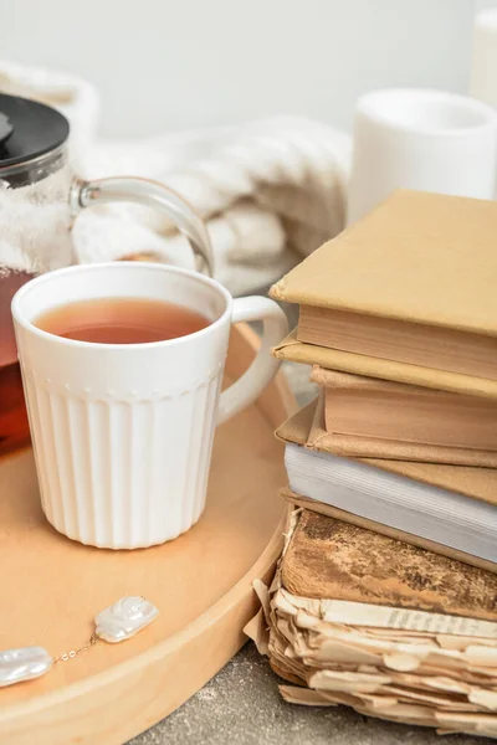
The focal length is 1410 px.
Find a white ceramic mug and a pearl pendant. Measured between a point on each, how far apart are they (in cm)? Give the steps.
White ceramic mug: pixel (132, 404), depth ~ 52.3 cm
Pearl pendant: pixel (124, 618), depth ~ 50.6 cm
Difference in the image plane ~ 7.7 cm
Depth difference = 52.3 - 50.6 = 1.7 cm
Straight-line distance = sqrt(difference in the image plane**2 + depth difference**2) = sqrt(7.7**2 + 1.7**2) = 7.9 cm
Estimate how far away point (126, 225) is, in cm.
75.1
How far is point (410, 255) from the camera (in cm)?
53.9
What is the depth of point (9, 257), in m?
0.626
